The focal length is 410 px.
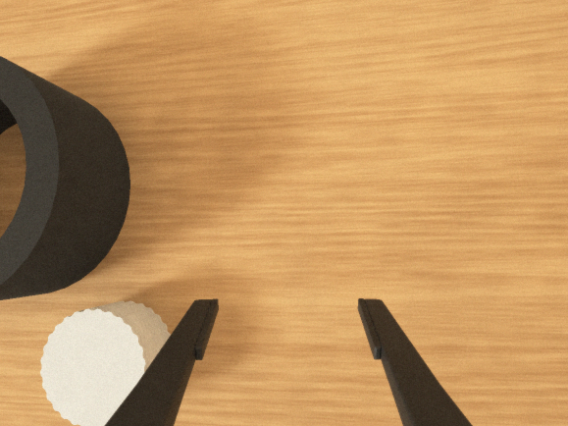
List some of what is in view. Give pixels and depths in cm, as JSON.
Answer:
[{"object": "cap", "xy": [99, 359], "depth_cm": 16.9}]

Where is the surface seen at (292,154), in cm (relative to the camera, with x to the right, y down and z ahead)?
(0.4, -2.7, 18.6)

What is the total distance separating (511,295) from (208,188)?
138mm

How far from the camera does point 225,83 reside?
0.641ft

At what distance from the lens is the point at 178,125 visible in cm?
19.8

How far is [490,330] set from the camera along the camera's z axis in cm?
16.6

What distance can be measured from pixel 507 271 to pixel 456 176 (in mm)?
44

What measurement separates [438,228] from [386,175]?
0.031 m

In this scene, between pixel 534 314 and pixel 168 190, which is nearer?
pixel 534 314

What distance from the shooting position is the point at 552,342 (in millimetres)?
161

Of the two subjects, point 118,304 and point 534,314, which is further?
point 118,304

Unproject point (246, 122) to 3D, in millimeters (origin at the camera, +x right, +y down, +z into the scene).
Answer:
(-17, -42, 192)

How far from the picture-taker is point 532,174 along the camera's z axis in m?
0.167

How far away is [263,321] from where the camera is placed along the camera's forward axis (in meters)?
0.183

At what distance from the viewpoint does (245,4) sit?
19.7 centimetres

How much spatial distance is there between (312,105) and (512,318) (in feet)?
0.403

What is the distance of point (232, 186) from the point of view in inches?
7.50
